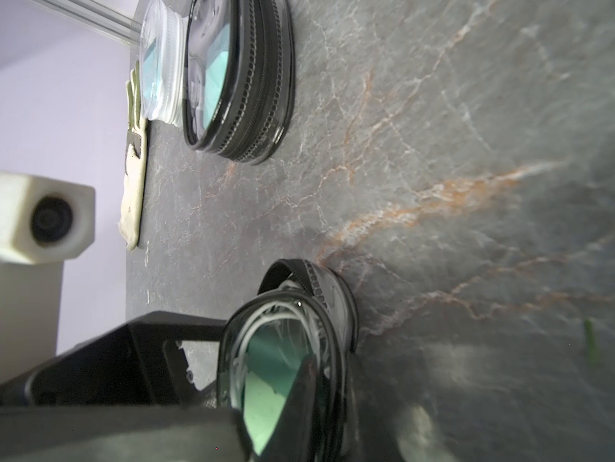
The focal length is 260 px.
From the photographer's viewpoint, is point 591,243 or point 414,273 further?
point 414,273

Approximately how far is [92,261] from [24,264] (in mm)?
502

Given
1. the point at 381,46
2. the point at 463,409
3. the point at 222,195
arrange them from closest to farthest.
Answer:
1. the point at 463,409
2. the point at 381,46
3. the point at 222,195

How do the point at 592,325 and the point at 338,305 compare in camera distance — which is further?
the point at 338,305

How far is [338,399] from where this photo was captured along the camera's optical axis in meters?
0.082

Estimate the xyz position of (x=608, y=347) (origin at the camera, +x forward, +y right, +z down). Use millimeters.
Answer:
(57, 72, 26)

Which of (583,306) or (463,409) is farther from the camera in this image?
(463,409)

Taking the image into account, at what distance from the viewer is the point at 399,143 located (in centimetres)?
9.8

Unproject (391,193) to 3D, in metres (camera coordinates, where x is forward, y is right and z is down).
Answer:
(0.101, 0.034, -0.014)

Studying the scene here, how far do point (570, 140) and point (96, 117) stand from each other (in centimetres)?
68.1

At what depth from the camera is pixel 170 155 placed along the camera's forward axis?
31.7 cm

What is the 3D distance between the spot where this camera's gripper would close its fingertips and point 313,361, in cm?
1.1

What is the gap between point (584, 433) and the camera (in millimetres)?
60

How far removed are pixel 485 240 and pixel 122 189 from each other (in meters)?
0.621

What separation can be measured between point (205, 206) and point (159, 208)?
0.472 feet

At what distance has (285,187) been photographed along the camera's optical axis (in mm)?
152

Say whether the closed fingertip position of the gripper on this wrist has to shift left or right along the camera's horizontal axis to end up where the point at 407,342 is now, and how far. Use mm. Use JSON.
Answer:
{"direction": "right", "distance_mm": 29}

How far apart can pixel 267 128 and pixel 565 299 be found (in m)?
0.140

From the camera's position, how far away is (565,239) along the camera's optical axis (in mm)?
62

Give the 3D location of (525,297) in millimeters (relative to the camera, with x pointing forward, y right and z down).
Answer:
(69, 62, 18)

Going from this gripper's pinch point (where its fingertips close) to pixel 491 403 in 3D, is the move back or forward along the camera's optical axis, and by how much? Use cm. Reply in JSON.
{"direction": "back", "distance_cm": 2.1}

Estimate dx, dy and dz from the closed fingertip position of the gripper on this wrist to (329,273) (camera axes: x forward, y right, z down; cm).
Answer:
(1.8, 0.2, -3.1)

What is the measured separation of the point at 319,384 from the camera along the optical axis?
0.084m

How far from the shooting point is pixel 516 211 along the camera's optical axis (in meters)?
0.070

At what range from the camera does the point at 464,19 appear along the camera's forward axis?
80 millimetres

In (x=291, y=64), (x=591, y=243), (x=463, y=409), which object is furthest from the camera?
(x=291, y=64)

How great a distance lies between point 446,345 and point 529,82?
79 mm
